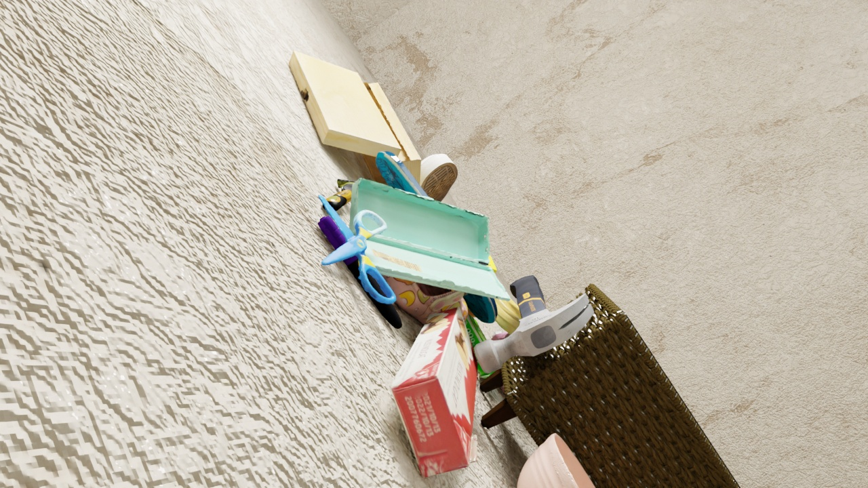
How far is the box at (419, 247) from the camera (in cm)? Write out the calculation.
Opposite edges: (353, 183), (509, 297)
True size across the line of sight ≈ 22.0 cm
Size in the image = √((509 − 353)² + (297 − 183)²) = 193 px
Focal length ≈ 620 px
Distance = focal length × true size ÷ size in the image = 620 × 22.0 ÷ 193 = 70.7 cm
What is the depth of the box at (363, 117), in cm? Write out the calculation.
Opposite edges: (292, 53), (419, 178)
True size across the line of sight ≈ 29.0 cm
Size in the image = √((419 − 292)² + (178 − 53)²) = 178 px
Distance = focal length × true size ÷ size in the image = 620 × 29.0 ÷ 178 = 101.0 cm
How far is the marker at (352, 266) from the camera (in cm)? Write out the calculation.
Opposite edges: (321, 217), (399, 328)
True size across the line of sight ≈ 13.3 cm
Size in the image = √((399 − 321)² + (328 − 217)²) = 136 px
Distance = focal length × true size ÷ size in the image = 620 × 13.3 ÷ 136 = 60.6 cm
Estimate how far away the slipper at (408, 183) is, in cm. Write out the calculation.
Opposite edges: (384, 152), (493, 321)
True size across the line of sight ≈ 27.9 cm
Size in the image = √((493 − 384)² + (321 − 152)²) = 201 px
Distance = focal length × true size ÷ size in the image = 620 × 27.9 ÷ 201 = 86.1 cm
